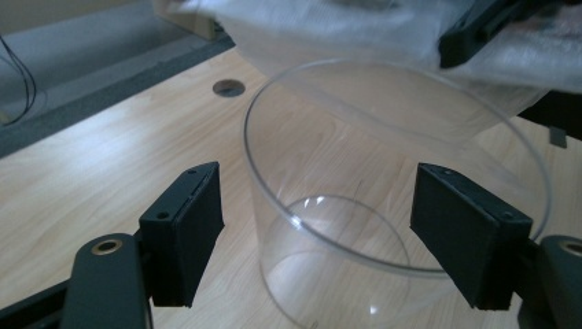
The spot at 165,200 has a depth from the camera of 0.075 metres.
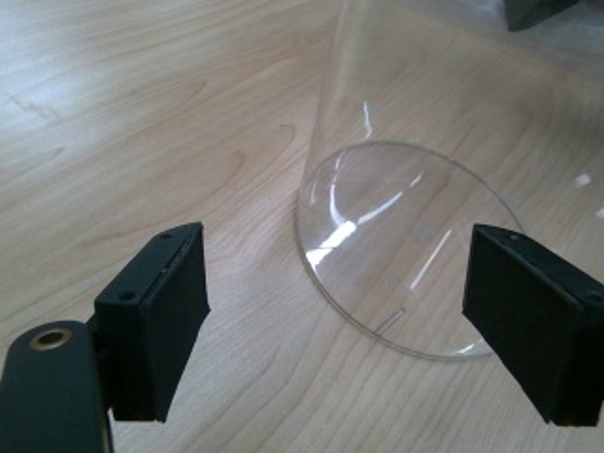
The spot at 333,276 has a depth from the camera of 0.204 metres.
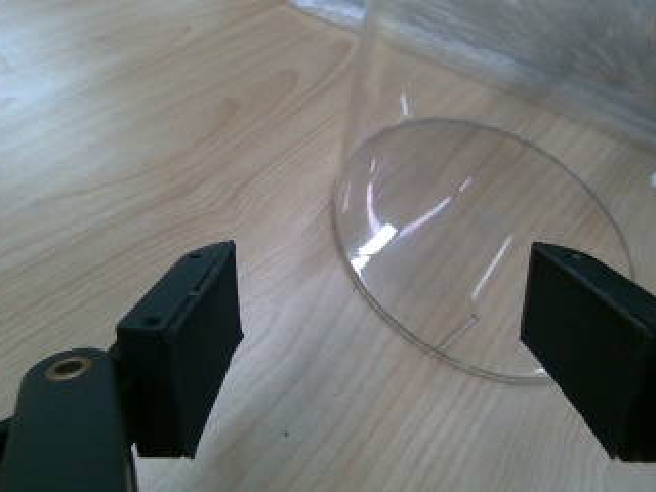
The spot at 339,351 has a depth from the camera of 0.157 metres.
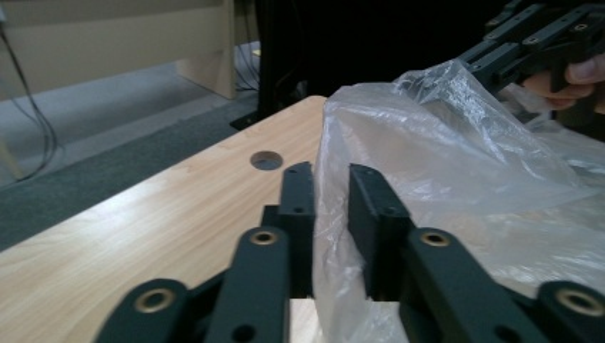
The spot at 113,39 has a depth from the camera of 1.360 metres.
